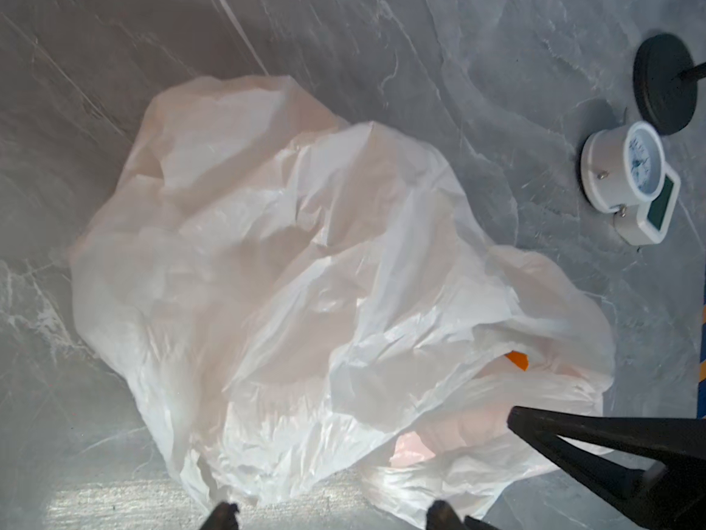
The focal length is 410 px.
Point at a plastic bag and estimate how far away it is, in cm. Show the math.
Position in the image: (301, 297)
Opposite edges: (270, 78), (377, 449)
Size in pixels = √((377 − 270)² + (449 − 78)²) = 386 px
Real size ≈ 16.0 cm
Distance from the camera = focal length × real size ÷ size in pixels = 410 × 16.0 ÷ 386 = 17.0 cm
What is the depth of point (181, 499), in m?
0.291
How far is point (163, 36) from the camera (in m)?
0.283
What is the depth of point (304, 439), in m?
0.155
